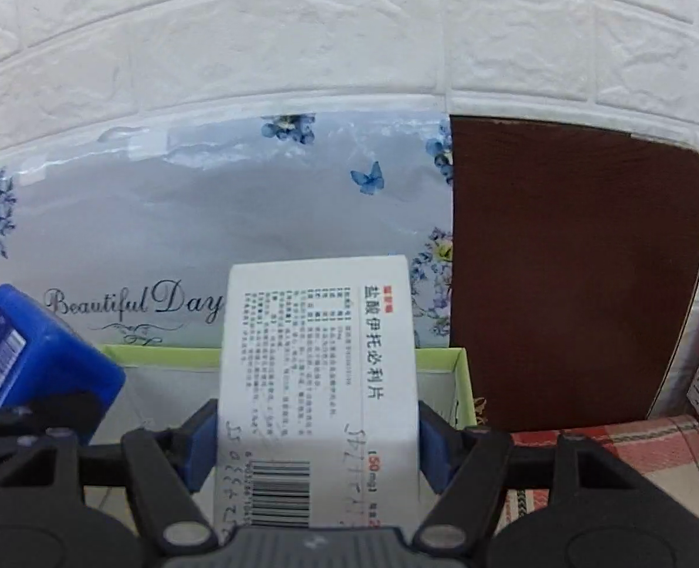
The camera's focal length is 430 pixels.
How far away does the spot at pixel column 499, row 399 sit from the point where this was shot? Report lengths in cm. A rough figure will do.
About 33 cm from the camera.
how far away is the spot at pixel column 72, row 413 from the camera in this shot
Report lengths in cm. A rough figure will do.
Roughly 13 cm.
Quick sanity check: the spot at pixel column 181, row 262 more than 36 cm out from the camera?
No.
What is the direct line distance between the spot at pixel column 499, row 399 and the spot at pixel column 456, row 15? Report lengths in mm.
I get 278 mm.
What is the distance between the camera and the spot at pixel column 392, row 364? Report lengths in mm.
Depth: 128 mm.
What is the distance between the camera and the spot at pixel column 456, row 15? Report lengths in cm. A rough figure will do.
About 22 cm from the camera.
